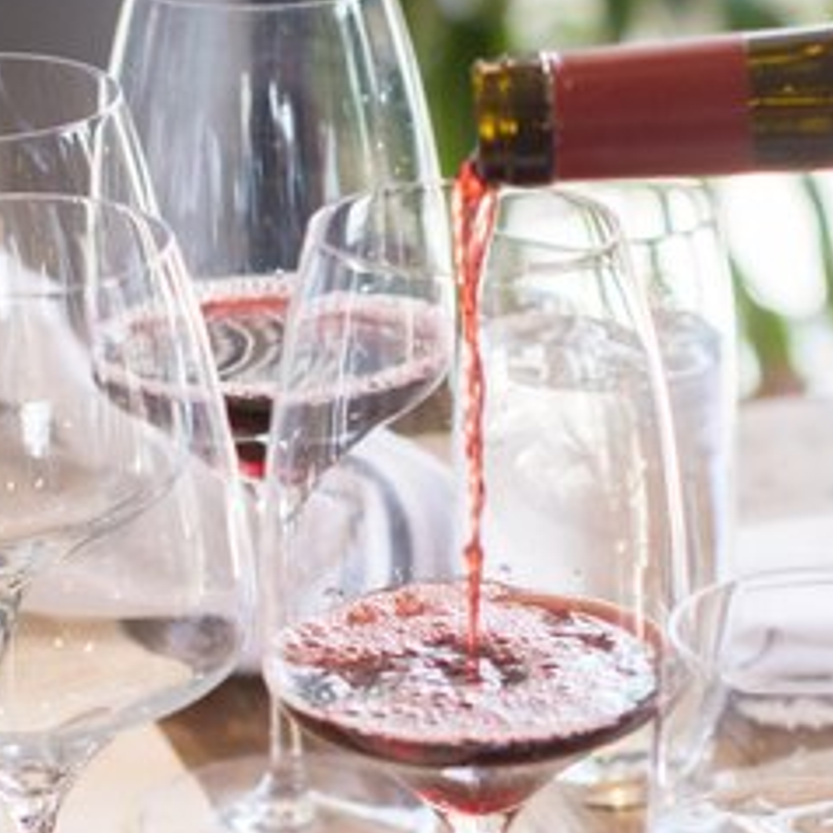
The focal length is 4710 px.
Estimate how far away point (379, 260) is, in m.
0.964
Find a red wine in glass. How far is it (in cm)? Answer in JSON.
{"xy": [470, 687], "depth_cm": 95.5}
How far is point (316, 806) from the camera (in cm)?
118.7
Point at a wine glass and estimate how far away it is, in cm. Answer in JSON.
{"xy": [477, 638], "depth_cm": 96.6}
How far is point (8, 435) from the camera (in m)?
0.969
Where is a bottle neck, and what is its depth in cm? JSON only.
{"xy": [687, 106], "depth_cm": 96.5}
